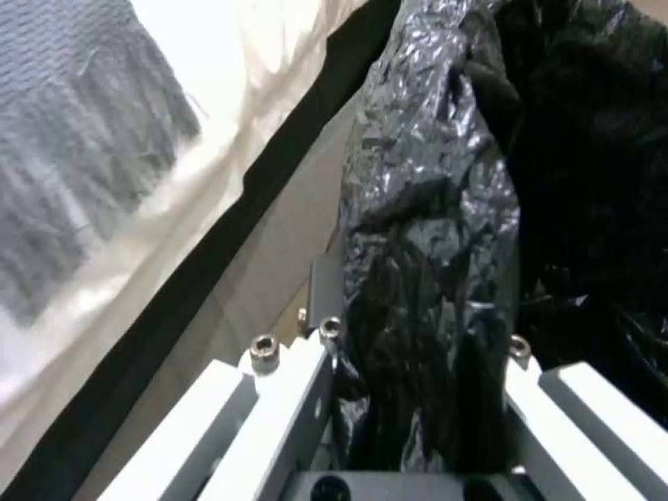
how far away is pixel (x=282, y=198) from the camera in this shot
No need to be exact.
Somewhere near 63 cm.
Let me know how far beyond pixel (x=12, y=177) pixel (x=264, y=218) sits along the viewing direction. No need to be exact.
Pixel (x=264, y=218) is farther by 35 cm.
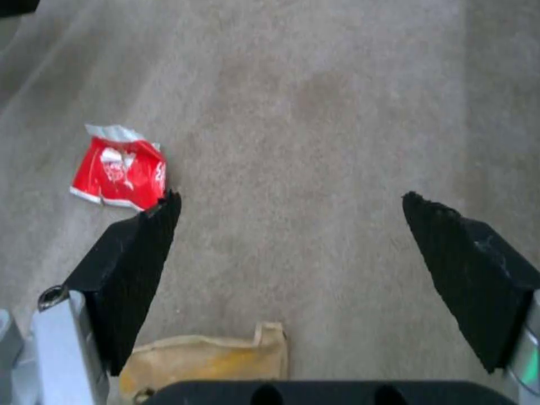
how far away is pixel (x=497, y=81) from the camera in this shot
No need to be exact.
Somewhere near 41 cm.
Let me know how far beyond pixel (x=260, y=339) pixel (x=444, y=52) sits along the viewing direction. No need to be exact.
Pixel (x=444, y=52) is farther by 18 cm.
